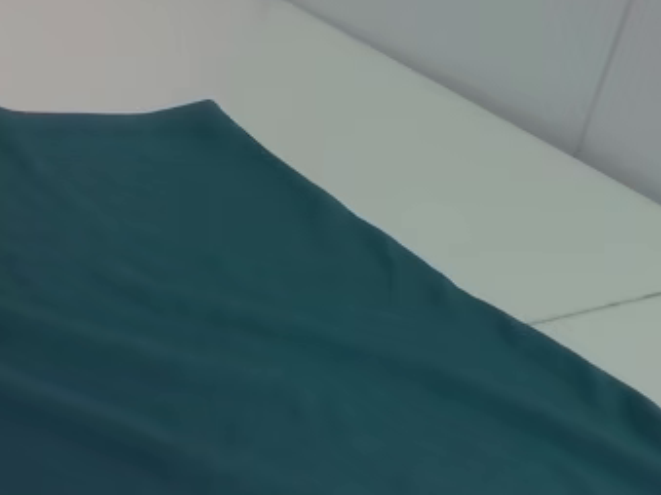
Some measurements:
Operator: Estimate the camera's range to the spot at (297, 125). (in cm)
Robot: approximately 83.2cm
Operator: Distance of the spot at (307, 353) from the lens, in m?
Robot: approximately 0.529m
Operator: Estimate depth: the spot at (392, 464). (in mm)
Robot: approximately 466mm
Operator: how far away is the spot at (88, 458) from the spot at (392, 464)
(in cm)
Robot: approximately 11.7cm
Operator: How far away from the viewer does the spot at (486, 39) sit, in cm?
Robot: approximately 102.6cm
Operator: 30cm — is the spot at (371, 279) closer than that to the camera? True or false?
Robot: false
